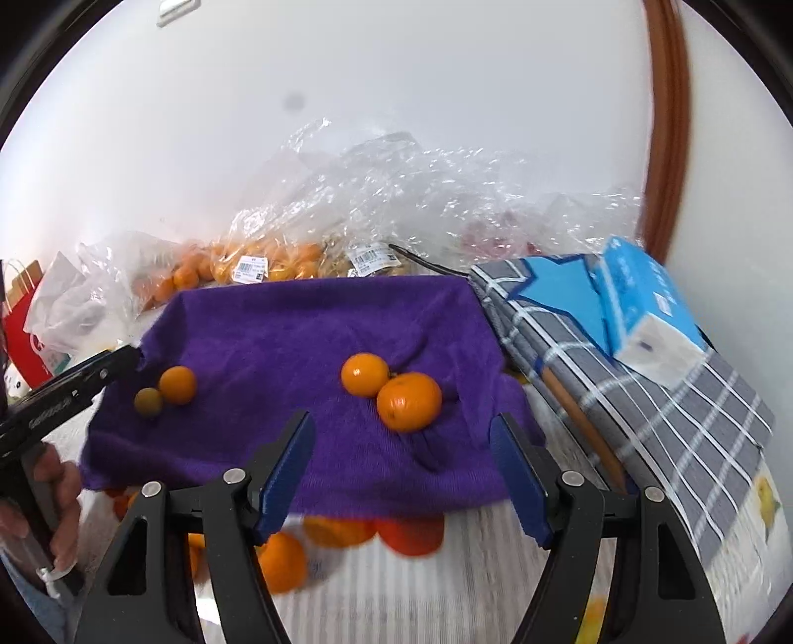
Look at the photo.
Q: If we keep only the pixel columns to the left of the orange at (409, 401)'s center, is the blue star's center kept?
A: no
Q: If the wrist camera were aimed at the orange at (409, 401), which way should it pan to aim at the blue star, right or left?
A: right
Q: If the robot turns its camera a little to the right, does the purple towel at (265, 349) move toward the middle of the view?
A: no
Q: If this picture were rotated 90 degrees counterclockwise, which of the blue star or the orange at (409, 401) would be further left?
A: the blue star
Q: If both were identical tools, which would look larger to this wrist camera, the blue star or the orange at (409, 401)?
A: the orange
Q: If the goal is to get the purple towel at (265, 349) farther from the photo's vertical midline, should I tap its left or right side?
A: right
